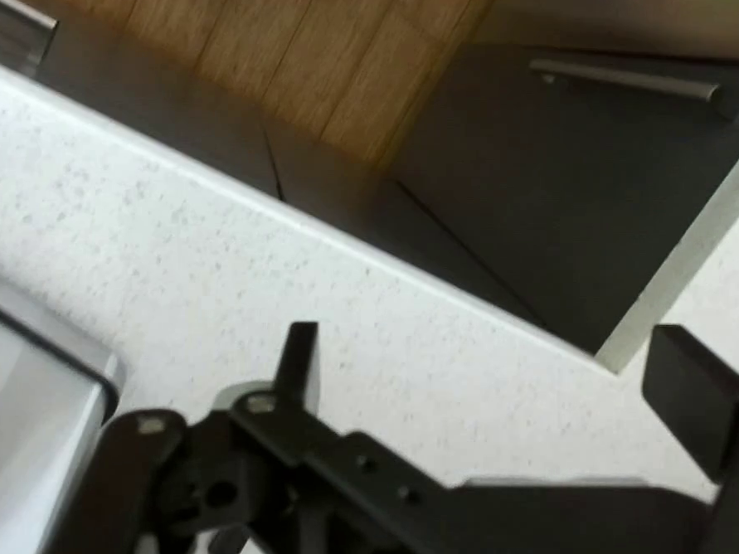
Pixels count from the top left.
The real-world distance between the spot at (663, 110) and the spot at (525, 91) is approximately 30.4 centimeters.
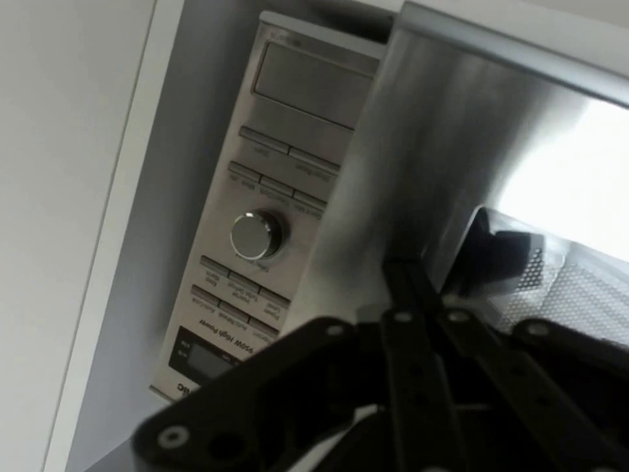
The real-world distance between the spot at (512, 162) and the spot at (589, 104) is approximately 2.8 centimeters.
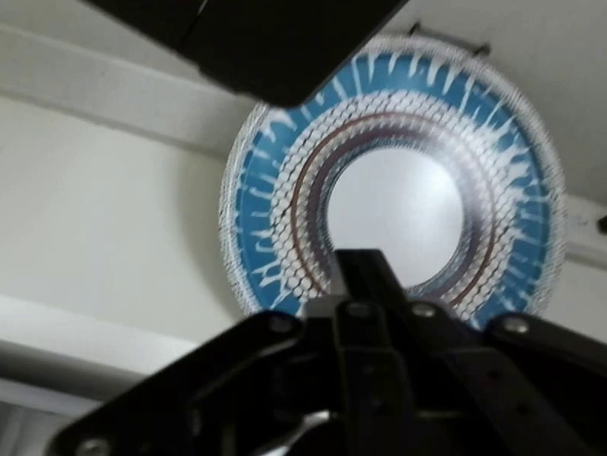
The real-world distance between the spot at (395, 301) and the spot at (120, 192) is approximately 57.6 centimeters.
